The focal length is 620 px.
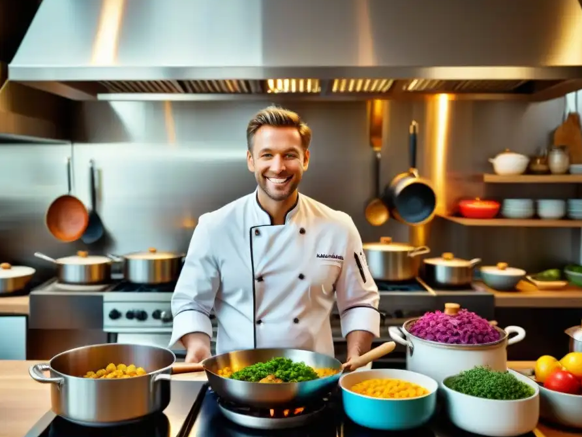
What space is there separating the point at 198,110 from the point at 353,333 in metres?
2.11

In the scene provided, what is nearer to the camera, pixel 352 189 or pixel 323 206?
pixel 323 206

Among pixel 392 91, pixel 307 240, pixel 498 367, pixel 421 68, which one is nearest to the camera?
pixel 498 367

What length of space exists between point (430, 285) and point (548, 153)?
1.09 meters

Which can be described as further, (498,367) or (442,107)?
(442,107)

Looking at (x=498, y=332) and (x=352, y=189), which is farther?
(x=352, y=189)

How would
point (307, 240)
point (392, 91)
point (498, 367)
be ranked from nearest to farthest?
1. point (498, 367)
2. point (307, 240)
3. point (392, 91)

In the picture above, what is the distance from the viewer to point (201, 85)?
11.2 feet

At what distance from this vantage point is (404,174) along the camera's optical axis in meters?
3.82

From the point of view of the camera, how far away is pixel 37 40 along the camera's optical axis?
2.90 metres

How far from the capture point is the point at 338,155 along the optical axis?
3922mm

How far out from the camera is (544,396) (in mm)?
1636

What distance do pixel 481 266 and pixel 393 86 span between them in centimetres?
133

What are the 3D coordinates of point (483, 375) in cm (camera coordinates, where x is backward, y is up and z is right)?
(-156, -39, 48)

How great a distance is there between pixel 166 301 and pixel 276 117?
4.81ft

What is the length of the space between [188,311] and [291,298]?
393 millimetres

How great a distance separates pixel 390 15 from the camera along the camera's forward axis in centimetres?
295

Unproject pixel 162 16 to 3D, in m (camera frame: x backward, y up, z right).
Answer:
(-2.95, 0.96, -0.61)

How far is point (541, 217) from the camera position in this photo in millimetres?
3653

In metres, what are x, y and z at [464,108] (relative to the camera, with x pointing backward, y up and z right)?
(-3.92, 0.69, 1.08)

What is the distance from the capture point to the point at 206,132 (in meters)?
3.90

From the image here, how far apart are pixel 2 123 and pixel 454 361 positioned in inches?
97.6

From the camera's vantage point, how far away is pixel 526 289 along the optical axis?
139 inches
